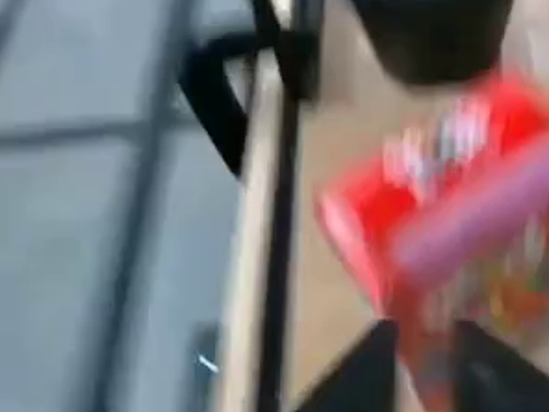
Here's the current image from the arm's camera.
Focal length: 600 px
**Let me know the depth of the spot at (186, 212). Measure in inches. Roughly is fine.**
59 inches

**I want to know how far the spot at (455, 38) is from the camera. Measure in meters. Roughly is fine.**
0.33 meters

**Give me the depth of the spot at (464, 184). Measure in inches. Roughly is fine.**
6 inches

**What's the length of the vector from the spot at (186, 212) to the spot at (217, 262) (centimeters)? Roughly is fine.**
17 centimeters

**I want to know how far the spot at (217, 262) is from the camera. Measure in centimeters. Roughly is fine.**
140 centimeters

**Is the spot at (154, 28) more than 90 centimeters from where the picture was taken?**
yes

